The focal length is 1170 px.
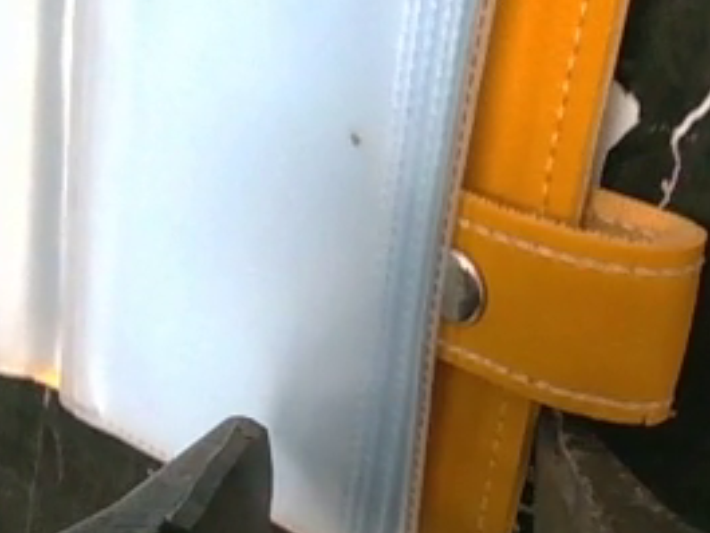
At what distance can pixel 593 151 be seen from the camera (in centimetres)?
12.7

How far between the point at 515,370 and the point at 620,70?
0.120 ft

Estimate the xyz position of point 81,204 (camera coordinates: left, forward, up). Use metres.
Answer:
(0.038, 0.169, 0.009)

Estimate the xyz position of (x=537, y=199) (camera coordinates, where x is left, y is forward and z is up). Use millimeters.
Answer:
(-20, 129, 7)

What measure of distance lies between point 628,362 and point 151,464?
0.317 ft

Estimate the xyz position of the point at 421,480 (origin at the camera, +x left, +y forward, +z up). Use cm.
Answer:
(-0.9, 14.7, -2.7)

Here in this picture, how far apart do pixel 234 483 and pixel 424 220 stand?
36 mm

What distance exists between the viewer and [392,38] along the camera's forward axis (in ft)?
0.425

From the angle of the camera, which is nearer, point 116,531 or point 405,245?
point 116,531

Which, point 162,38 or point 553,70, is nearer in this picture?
point 553,70

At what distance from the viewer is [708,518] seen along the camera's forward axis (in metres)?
0.141

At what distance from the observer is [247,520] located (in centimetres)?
13.6

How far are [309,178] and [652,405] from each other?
49 millimetres

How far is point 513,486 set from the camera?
145mm

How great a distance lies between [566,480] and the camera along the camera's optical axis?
0.378 ft

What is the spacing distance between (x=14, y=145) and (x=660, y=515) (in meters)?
0.111

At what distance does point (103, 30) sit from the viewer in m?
0.157

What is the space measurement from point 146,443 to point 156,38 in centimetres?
6.0

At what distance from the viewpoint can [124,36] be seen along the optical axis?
0.507ft

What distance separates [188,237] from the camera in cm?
15.7
